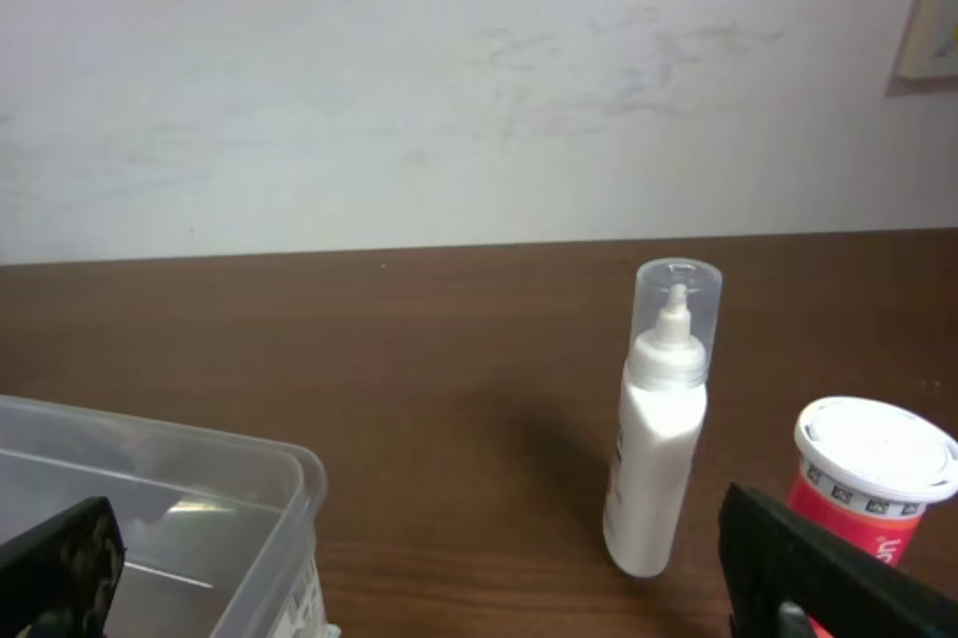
**Q: how far are the fingertips from the container seen at (x=884, y=461)?
(1) 6.9 inches
(2) 3.3 inches**
1

**For alignment with the white spray bottle, is a left correction of the hand required?
(1) No
(2) Yes**
1

**In the approach direction, what's the distance between the fingertips and the white spray bottle?
(1) 4.5 inches
(2) 2.8 inches**
1

